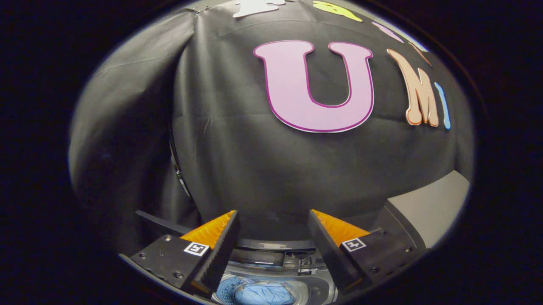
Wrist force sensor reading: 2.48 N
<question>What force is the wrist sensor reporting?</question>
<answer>The wrist force sensor reads 2.48 N.</answer>
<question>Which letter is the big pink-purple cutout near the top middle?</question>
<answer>U</answer>
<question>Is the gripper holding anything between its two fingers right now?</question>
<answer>No, it looks empty.</answer>
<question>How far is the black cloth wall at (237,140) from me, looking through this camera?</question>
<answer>approximately 0.29 meters</answer>
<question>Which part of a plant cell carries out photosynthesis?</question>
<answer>The chloroplast</answer>
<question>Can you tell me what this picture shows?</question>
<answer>A wide-angle view past two gripper fingers with orange tips shows a black cloth backdrop decorated with colourful cutout letters.</answer>
